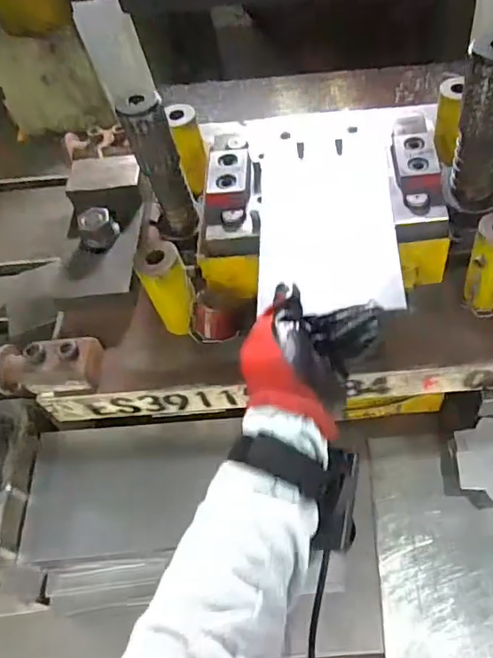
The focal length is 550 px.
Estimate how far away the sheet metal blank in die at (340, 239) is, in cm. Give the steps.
Endpoints: (329, 149), (329, 312)
Physical size ≈ 14.7 cm
Apparent size = 312 - 149 = 163 px
Depth = focal length · physical size / apparent size = 550 · 14.7 / 163 = 49.6 cm
